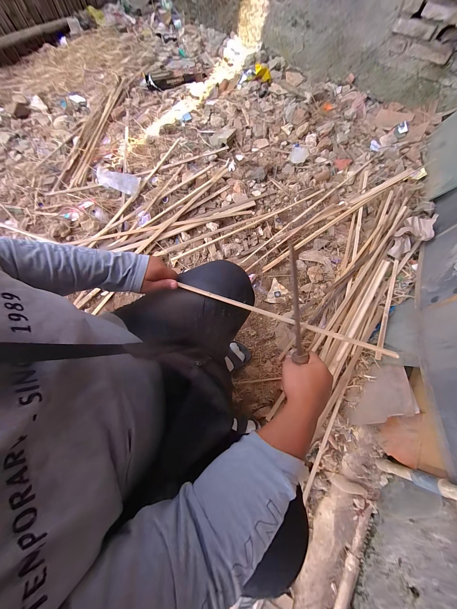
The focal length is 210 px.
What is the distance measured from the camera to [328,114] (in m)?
1.351

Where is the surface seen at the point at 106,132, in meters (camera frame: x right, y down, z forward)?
(-0.647, -0.911, 1.128)

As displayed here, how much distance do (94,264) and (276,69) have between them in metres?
1.915

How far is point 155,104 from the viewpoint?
4.254 ft

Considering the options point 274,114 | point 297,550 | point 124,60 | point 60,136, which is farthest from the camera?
point 124,60

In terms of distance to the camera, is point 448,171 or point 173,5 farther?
point 173,5

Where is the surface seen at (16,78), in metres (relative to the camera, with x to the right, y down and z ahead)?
(-1.371, -1.463, 1.377)

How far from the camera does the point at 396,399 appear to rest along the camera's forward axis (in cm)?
65.6

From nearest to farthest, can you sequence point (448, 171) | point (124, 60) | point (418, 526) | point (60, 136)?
point (418, 526), point (448, 171), point (60, 136), point (124, 60)

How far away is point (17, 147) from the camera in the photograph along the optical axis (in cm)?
113.7

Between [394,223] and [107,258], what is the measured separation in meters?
1.115

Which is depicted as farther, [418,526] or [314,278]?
[314,278]

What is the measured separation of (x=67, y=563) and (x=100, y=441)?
3.50 inches

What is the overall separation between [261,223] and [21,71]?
1931 mm

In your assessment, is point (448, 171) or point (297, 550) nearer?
point (297, 550)

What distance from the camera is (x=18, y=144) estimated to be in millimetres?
1145

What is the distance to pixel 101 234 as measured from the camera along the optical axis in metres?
0.895

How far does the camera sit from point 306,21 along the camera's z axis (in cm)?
133.0

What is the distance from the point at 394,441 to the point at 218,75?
2.180 metres

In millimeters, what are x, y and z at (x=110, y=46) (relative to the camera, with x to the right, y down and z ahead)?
(-791, -1729, 1424)

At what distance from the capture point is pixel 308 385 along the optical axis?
35.8 centimetres

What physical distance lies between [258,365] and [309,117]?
4.857ft

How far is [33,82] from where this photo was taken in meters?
1.363
